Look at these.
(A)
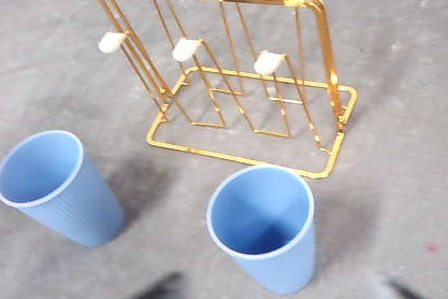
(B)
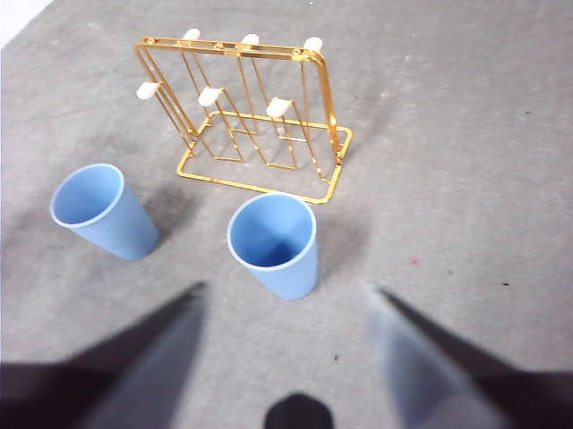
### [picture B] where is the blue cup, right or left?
left

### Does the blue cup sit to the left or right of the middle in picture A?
left

